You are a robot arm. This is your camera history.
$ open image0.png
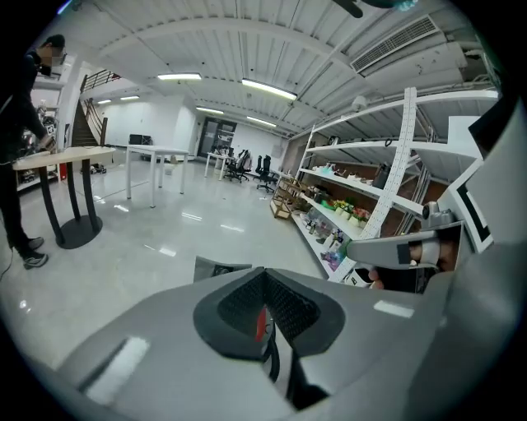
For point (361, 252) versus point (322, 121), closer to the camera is point (361, 252).
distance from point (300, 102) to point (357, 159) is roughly 2.55 metres
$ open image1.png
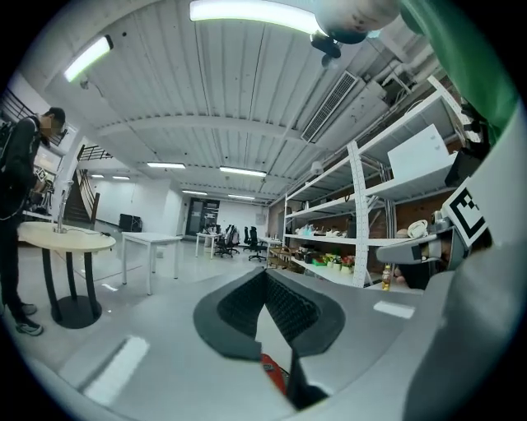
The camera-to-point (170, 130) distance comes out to 2.05 metres.
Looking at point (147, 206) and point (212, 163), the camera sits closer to point (212, 163).
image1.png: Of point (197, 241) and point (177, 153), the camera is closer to point (177, 153).
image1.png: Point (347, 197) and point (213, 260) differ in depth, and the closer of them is point (347, 197).
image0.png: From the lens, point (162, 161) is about 1.77 metres away.
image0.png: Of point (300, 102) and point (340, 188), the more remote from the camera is point (300, 102).
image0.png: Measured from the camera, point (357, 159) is 1.55 metres away.
